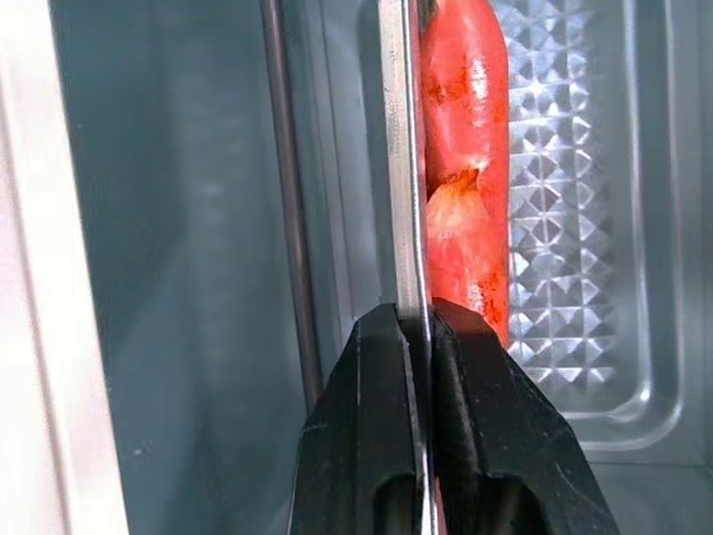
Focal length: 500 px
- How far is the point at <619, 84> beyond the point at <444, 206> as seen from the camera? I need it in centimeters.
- 14.4 cm
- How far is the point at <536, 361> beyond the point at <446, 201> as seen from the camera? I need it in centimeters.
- 16.5 cm
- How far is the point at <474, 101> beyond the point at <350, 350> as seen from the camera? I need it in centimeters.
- 3.4 cm
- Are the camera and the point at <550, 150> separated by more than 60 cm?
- no
